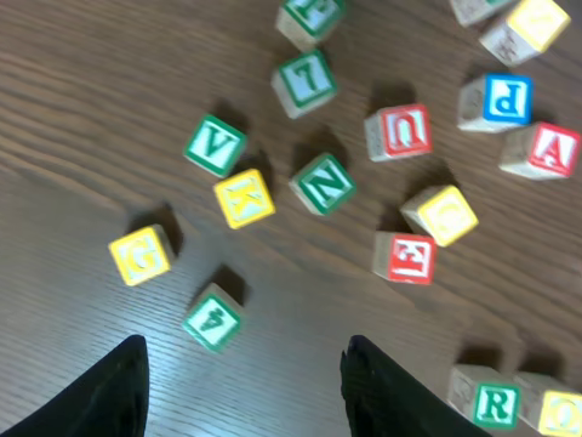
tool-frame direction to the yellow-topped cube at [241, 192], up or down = down
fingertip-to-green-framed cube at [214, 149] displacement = left 1.8 centimetres, up 0.2 centimetres, forward 17.2 centimetres
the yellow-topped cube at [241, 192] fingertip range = 16.3 centimetres
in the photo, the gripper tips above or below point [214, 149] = below
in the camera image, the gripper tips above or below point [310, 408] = above
